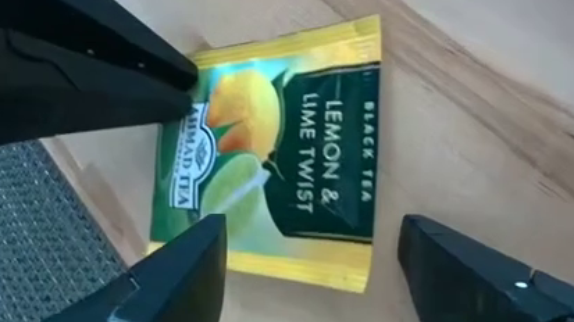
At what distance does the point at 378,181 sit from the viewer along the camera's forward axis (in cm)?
11.2

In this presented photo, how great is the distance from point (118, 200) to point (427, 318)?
4.31 inches

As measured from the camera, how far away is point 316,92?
12.1cm

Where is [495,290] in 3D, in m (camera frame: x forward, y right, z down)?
(0.071, 0.033, 0.020)

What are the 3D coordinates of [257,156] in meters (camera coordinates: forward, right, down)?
(0.129, -0.008, -0.001)

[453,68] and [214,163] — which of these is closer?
[453,68]

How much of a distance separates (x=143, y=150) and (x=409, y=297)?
0.315 feet

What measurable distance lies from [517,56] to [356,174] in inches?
1.76

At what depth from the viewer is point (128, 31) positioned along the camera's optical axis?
0.424 feet

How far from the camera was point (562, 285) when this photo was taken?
71 millimetres

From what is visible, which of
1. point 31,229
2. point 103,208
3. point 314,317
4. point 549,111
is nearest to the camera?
point 549,111

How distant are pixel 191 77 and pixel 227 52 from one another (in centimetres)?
1.4

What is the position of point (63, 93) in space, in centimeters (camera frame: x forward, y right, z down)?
(11.2, -5.6, -1.7)

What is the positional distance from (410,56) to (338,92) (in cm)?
2.0

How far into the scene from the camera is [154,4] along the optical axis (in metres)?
0.149

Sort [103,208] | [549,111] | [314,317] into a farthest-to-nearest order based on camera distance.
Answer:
1. [103,208]
2. [314,317]
3. [549,111]

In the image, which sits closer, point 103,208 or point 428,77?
point 428,77

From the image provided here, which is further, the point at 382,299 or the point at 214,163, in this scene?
the point at 214,163

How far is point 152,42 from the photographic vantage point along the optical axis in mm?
134

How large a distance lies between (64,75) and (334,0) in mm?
71

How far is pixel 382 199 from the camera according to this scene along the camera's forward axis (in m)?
0.111

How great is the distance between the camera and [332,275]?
0.386 feet

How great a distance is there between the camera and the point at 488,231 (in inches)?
3.93
